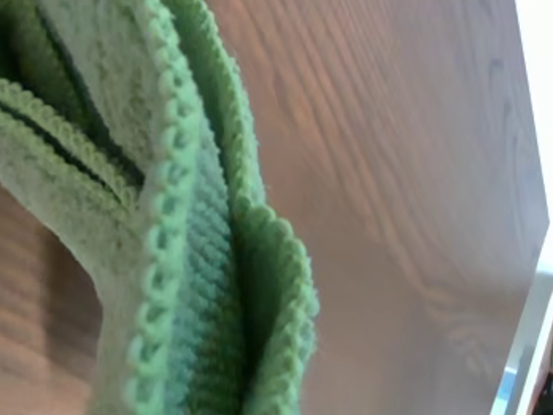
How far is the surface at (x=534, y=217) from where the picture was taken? Roughly 90.6 cm
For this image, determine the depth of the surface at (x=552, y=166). Roughly 88.6 cm
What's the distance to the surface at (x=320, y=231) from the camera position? Roughly 35.5 cm
